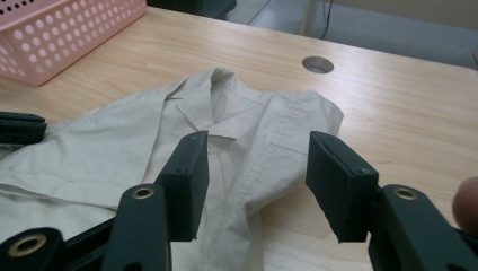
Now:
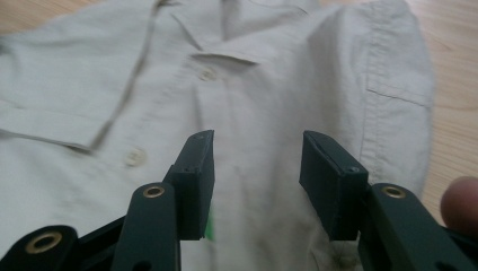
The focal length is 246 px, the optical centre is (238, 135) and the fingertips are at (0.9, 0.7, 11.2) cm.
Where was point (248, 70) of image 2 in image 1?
[231, 144]
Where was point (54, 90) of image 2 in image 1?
[95, 167]
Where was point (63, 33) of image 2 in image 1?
[97, 122]
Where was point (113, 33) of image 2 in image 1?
[135, 121]
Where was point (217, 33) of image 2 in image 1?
[209, 118]
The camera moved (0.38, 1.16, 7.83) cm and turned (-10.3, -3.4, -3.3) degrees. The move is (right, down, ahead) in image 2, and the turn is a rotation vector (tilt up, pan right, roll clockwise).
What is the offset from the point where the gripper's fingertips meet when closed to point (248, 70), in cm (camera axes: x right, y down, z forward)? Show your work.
Match in image 1: (231, 144)
Lens distortion: small
With the camera's turn undone = (231, 144) rotated by (10.3, 3.4, 3.3) degrees = (246, 100)
Parallax in y = 100 - 70 = 30 px
Pixels from centre = 100 - 135 = -35 px
Depth = (focal length × move down - pixels from centre × move ahead) / parallax = (246 × 1.16 - (-35) × 7.83) / 30 = (285.36 - (-274.05)) / 30 = 559.41 / 30 = 18.6 cm
Right of the camera = (x - centre x) × depth / focal length = (248 - 238) × 18.6 / 246 = 0.8 cm
Down from the camera = (y - centre y) × depth / focal length = (70 - 135) × 18.6 / 246 = -4.9 cm
From the fingertips = (right, down, depth) - fingertips = (0.8, -4.9, 18.6) - (0.9, 0.7, 11.2) = (-0.1, -5.6, 7.4) cm
Between the fingers? no
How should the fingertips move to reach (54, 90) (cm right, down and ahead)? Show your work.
Match in image 1: (95, 167)
Lens distortion: small
With the camera's turn undone = (95, 167) rotated by (10.3, 3.4, 3.3) degrees = (114, 115)
Parallax in x = 114 - 54 = 60 px
Pixels from centre = 114 - 238 = -124 px
Depth = (focal length × move right - pixels from centre × move ahead) / parallax = (246 × 0.38 - (-124) × 7.83) / 60 = (93.48 - (-970.92)) / 60 = 1064.4 / 60 = 17.7 cm
Right of the camera ≈ -13.4 cm
Down from the camera ≈ -3.2 cm
From the fingertips = (right, down, depth) - fingertips = (-13.4, -3.2, 17.7) - (0.9, 0.7, 11.2) = (-14.3, -3.9, 6.5) cm
Between the fingers? no
